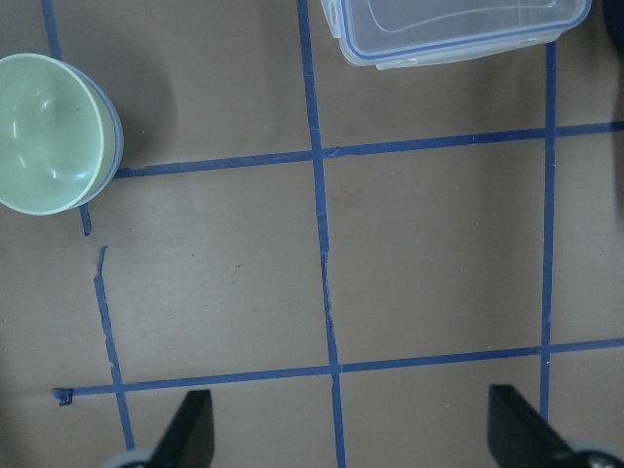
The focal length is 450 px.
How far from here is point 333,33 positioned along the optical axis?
0.378 m

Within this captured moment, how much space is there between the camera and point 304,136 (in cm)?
46.1

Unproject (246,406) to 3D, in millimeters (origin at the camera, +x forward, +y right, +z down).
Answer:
(524, -78, 199)

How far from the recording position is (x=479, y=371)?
0.517 meters

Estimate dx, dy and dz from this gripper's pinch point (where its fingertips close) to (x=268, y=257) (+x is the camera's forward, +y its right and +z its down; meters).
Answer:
(0.327, -0.061, -0.032)

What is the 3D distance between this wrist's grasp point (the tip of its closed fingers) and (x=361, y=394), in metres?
0.386

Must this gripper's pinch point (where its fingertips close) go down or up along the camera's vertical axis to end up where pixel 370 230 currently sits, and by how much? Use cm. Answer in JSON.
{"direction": "up", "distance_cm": 6.1}

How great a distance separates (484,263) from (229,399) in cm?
32.4

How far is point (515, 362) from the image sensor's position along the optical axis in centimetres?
51.5

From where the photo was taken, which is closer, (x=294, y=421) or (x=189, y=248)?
(x=189, y=248)

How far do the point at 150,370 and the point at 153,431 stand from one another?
79 millimetres

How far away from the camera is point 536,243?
0.485m

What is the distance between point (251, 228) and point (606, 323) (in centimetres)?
40.9

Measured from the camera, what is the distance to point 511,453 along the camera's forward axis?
12.9 centimetres

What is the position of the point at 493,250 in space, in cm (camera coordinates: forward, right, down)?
(48.5, 19.2, 1.7)

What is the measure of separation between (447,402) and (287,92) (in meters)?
0.388

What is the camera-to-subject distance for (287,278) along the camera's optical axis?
1.615 feet

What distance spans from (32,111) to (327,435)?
46.8 cm

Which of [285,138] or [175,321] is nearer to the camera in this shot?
[285,138]

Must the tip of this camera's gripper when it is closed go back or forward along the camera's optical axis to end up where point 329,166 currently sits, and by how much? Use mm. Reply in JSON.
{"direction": "forward", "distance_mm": 307}

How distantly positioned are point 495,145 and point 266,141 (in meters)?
0.234

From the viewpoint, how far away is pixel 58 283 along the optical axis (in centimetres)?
49.2

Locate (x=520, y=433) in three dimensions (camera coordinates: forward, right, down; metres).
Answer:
(0.122, 0.056, 0.054)

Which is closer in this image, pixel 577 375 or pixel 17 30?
pixel 17 30

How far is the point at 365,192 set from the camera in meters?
0.472
